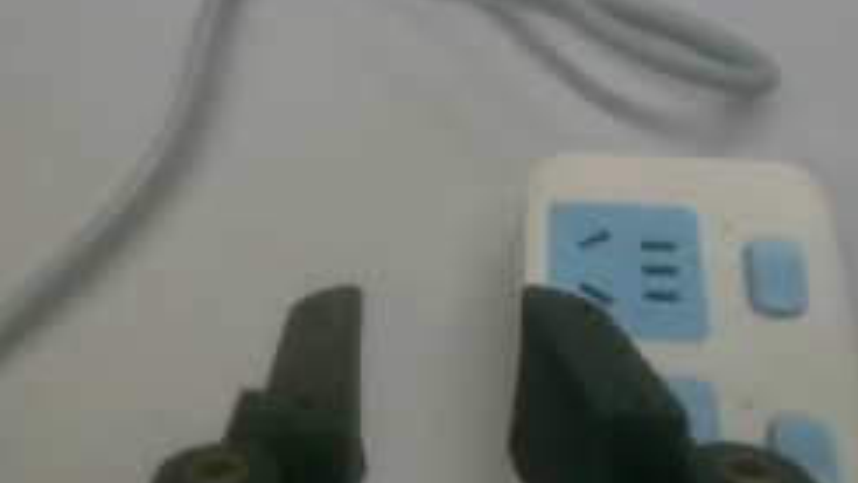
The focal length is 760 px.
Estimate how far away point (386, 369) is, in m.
0.195
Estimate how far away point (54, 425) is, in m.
0.193
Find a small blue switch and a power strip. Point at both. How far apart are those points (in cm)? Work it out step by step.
Small blue switch: pixel (775, 253), depth ≈ 16.9 cm
Power strip: pixel (688, 239), depth ≈ 17.3 cm
Gap in the image plane ≈ 1.8 cm
Depth gap = 17.3 − 16.9 = 0.4 cm
Straight-line distance = √(gap in the image plane² + depth gap²) = √(1.8² + 0.4²) = 1.8 cm
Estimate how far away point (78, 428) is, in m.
0.192
